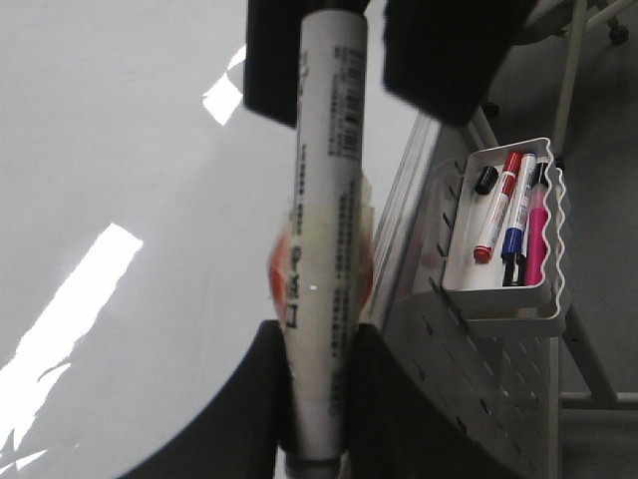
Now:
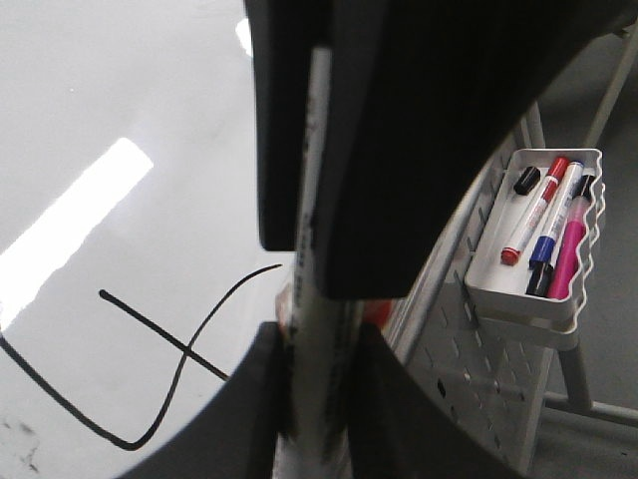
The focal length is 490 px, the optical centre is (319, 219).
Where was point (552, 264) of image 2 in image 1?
[524, 253]
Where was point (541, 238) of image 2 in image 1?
[508, 230]
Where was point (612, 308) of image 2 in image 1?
[616, 296]
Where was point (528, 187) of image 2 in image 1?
[488, 185]
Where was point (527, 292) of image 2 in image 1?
[505, 284]
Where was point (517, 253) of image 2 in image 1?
[489, 250]
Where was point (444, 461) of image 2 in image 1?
on the gripper
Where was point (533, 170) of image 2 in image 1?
[490, 169]
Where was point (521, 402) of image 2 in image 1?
[537, 405]
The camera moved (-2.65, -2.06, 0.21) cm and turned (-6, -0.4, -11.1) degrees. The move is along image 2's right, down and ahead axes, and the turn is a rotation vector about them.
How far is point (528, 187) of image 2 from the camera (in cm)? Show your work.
Match in image 1: (488, 185)
Lens distortion: small
Without the rotation = (488, 185) rotated by (6, 0.4, 11.1) degrees = (502, 167)
Parallax in x = 502 - 528 = -26 px
Pixels from centre = 502 - 319 = 183 px
Depth = (focal length * move right - pixels from centre * move ahead) / parallax = (490 * (-2.65) - 183 * 0.21) / (-26) = (-1298.5 - 38.43) / (-26) = -1336.93 / (-26) = 51.4 cm
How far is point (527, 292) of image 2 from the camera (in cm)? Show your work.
Match in image 1: (505, 284)
Lens distortion: small
Without the rotation = (505, 284) rotated by (6, 0.4, 11.1) degrees = (496, 267)
Parallax in x = 496 - 527 = -31 px
Pixels from centre = 496 - 319 = 177 px
Depth = (focal length * move right - pixels from centre * move ahead) / parallax = (490 * (-2.65) - 177 * 0.21) / (-31) = (-1298.5 - 37.17) / (-31) = -1335.67 / (-31) = 43.1 cm
